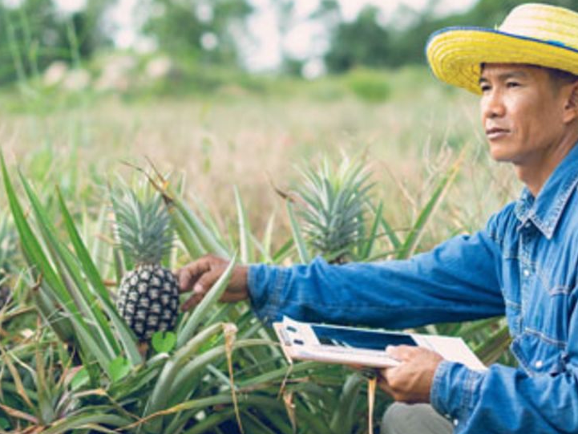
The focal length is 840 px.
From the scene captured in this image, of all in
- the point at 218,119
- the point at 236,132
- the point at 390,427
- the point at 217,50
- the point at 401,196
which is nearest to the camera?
the point at 390,427

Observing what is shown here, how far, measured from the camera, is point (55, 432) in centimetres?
253

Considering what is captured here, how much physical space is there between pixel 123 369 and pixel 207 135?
4173mm

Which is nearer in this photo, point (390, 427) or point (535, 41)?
point (535, 41)

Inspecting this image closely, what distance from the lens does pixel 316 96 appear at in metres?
26.8

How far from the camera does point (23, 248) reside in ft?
9.22

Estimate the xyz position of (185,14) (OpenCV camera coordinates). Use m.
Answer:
(-4.87, -9.58, 40.10)

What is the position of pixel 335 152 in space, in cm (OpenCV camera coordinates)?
(36, -50, 651)

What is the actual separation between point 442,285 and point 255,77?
102 ft

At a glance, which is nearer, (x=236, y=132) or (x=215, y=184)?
(x=215, y=184)

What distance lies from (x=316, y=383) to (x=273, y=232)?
7.83 feet

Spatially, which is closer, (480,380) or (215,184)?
(480,380)

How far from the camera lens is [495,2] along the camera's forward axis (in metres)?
50.9

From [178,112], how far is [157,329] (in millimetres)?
12620

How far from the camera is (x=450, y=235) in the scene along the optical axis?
4001mm

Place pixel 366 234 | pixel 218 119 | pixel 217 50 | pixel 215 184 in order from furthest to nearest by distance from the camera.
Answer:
pixel 217 50 > pixel 218 119 > pixel 215 184 > pixel 366 234

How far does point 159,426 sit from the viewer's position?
2861mm

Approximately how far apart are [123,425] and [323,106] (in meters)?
17.2

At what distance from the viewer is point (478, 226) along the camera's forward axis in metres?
3.90

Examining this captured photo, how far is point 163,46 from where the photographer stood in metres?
35.4

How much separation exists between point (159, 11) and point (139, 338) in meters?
36.2

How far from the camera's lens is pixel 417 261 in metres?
2.96

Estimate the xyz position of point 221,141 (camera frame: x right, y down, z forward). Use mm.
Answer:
(-639, -717, 8067)
